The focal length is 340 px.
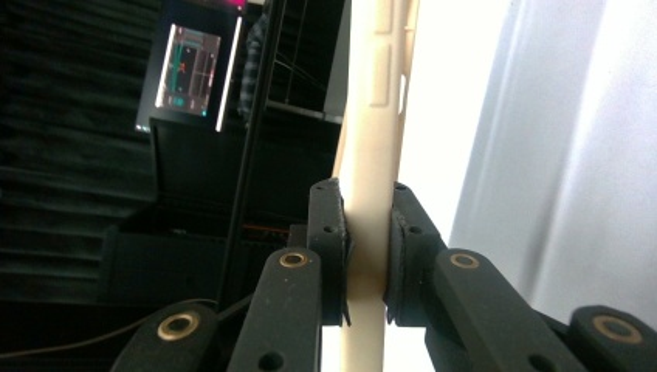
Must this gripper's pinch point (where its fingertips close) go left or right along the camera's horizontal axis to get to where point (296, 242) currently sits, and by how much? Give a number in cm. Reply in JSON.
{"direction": "left", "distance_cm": 1.8}

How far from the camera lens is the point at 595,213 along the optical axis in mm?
138

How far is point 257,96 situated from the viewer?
1.125 metres

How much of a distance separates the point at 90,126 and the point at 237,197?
1.138 m

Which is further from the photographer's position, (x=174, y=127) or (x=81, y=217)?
(x=81, y=217)

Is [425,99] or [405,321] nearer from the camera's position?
[405,321]

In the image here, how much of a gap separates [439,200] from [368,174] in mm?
166

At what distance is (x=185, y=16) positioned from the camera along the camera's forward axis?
1.496 metres

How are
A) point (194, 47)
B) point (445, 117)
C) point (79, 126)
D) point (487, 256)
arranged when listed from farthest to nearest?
point (79, 126)
point (194, 47)
point (445, 117)
point (487, 256)

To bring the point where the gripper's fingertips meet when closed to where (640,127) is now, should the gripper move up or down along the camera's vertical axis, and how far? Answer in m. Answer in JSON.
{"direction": "up", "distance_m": 0.030}

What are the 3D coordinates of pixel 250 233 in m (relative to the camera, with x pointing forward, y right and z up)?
(1.631, -0.380, -0.227)

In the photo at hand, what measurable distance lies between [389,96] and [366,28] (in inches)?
0.68

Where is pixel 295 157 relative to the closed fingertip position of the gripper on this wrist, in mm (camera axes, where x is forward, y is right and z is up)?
(1353, -155, 134)

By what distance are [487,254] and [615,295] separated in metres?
0.064

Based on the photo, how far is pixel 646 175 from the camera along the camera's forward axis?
0.124 m

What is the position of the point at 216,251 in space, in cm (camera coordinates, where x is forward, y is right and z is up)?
(140.4, -47.0, -27.4)

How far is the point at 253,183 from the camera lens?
1441 millimetres

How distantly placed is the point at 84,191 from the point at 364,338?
2.134m

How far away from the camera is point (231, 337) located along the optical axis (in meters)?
0.064

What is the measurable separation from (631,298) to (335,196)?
0.118m

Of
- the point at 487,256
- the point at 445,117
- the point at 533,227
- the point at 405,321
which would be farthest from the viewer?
the point at 445,117

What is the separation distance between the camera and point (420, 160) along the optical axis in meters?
0.268

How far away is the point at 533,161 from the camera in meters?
0.170

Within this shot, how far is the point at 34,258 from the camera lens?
175.5cm

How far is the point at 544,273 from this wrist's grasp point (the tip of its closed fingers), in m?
0.105

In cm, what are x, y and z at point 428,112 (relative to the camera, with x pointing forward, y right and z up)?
(26.8, 7.9, 5.9)

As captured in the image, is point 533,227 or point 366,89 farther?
point 533,227
